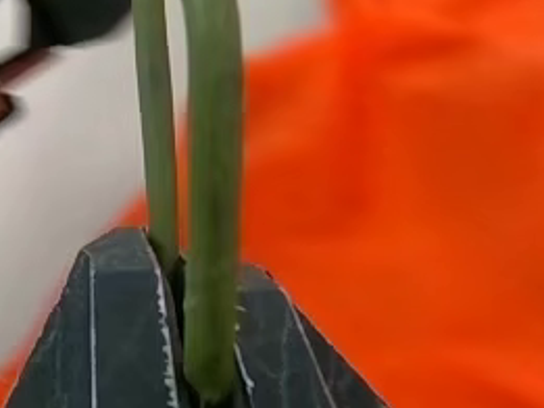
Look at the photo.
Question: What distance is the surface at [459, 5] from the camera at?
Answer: 13.6 inches

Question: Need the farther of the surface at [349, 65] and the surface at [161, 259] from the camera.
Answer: the surface at [349, 65]

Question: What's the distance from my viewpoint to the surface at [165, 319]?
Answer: 2.8 inches

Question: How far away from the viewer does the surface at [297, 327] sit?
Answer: 2.8 inches

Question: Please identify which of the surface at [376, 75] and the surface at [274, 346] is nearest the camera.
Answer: the surface at [274, 346]

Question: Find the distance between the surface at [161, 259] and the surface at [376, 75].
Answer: 10.5 inches

